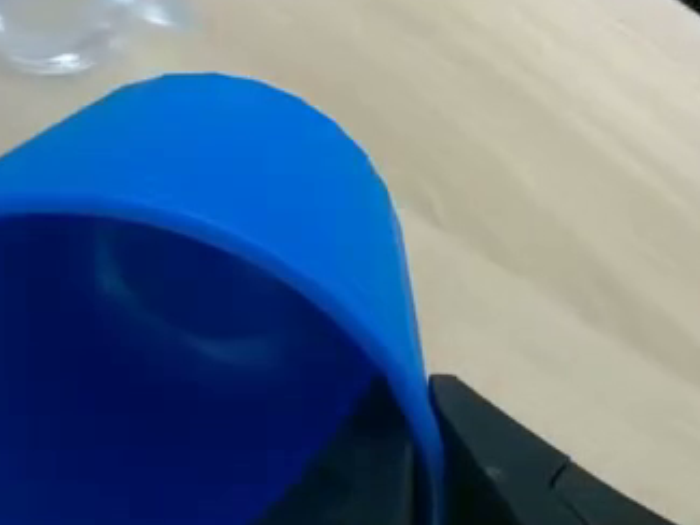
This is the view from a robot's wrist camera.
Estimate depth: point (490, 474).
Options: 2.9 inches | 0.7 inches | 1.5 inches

2.9 inches

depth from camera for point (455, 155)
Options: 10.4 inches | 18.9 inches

10.4 inches

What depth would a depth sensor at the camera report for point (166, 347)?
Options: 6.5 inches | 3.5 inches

6.5 inches

